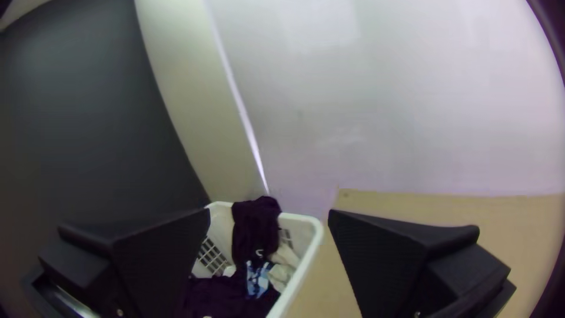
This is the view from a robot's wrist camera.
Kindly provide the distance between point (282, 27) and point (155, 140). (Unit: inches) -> around 34.6 inches
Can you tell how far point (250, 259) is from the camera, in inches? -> around 21.9 inches
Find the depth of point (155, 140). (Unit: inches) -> around 39.2 inches
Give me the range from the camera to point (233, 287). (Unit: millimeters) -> around 519 millimeters
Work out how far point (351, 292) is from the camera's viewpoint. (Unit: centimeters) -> around 27.2 centimeters
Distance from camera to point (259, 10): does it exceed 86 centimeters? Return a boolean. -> false
